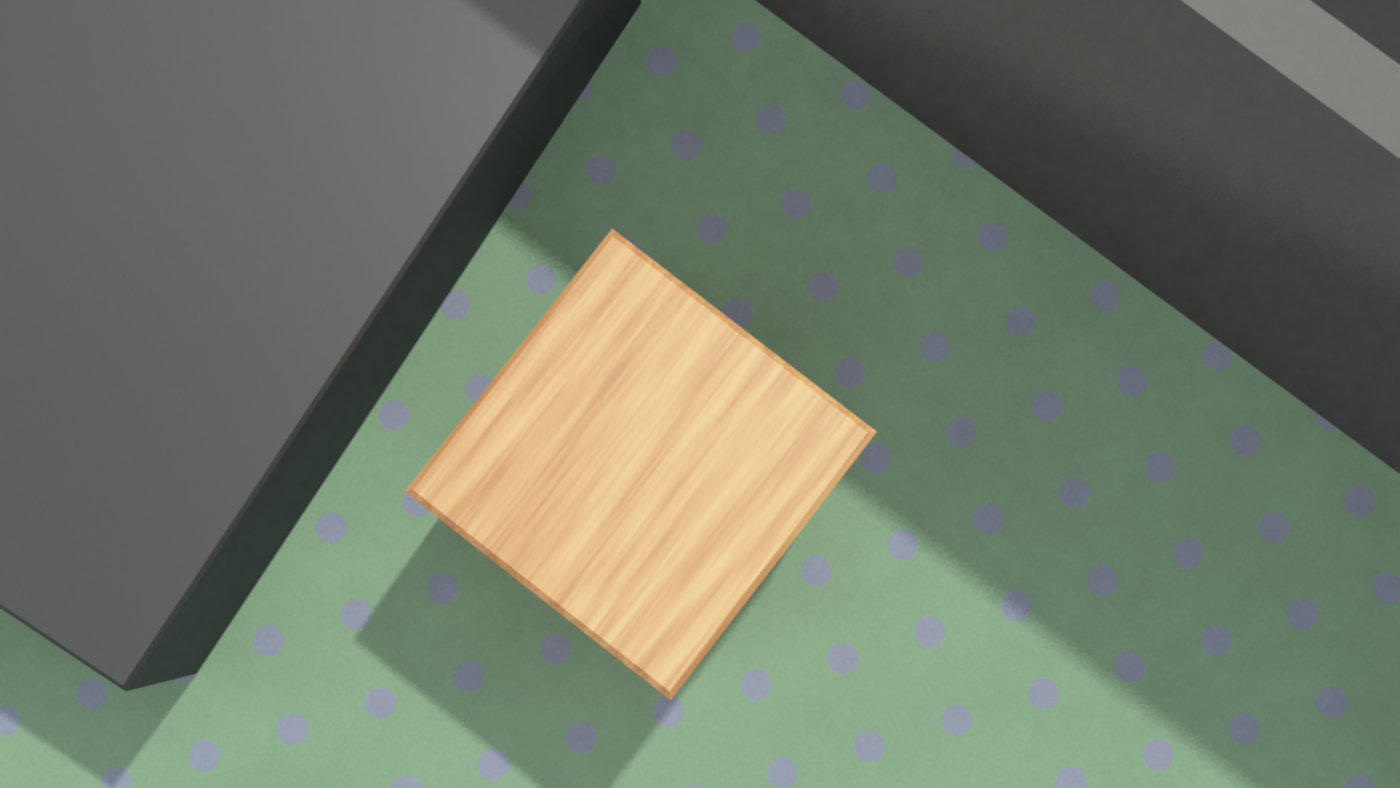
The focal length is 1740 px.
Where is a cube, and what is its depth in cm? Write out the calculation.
Pixel: (641, 463)
Opposite edges: (537, 595), (744, 330)
Size in the image = √((744 − 537)² + (595 − 330)²) = 336 px
Real size ≈ 5.5 cm
Distance from the camera = focal length × real size / size in the image = 1740 × 5.5 / 336 = 28.5 cm
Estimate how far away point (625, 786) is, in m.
0.34
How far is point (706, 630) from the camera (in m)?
0.28
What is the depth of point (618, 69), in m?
0.35
